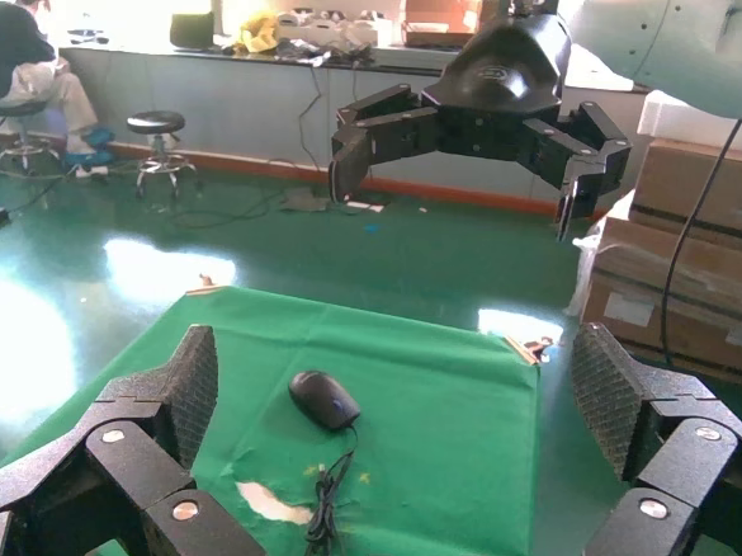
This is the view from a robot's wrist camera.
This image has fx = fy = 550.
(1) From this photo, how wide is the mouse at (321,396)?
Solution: A grasp on the mouse at (321,396) requires a jaw opening of about 0.06 meters.
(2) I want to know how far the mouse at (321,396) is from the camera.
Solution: The z-distance from the camera to the mouse at (321,396) is 0.69 meters.
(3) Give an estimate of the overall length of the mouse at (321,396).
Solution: The span of the mouse at (321,396) along its longest direction is 0.10 meters.
